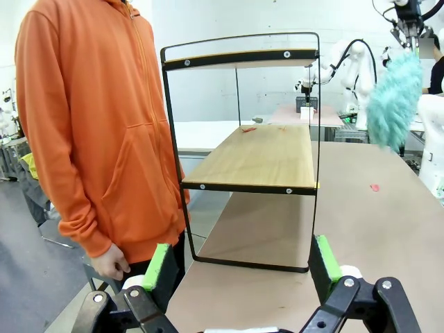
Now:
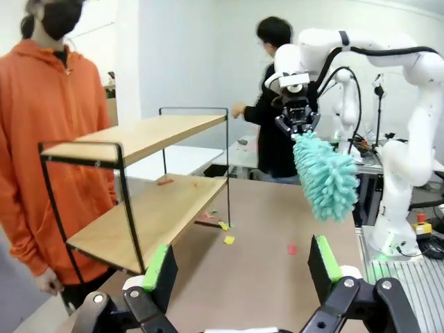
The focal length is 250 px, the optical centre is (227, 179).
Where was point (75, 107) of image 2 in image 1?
[143, 54]
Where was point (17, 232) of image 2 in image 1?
[74, 201]
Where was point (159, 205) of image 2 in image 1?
[265, 144]
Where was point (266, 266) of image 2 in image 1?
[362, 202]
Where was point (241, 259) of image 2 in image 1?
[338, 199]
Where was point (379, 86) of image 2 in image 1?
[387, 58]
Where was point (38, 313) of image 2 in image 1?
[66, 315]
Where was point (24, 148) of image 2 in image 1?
[90, 91]
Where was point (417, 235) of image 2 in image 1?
out of view
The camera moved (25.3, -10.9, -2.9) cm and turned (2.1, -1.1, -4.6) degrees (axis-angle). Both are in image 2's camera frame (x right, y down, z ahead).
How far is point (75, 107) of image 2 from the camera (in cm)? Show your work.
In image 1: (143, 54)
Lens distortion: too large to triangulate
Depth by eye: about 60.0 cm
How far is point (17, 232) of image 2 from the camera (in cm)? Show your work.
In image 1: (74, 201)
Lens distortion: too large to triangulate
Depth by eye: about 50.9 cm
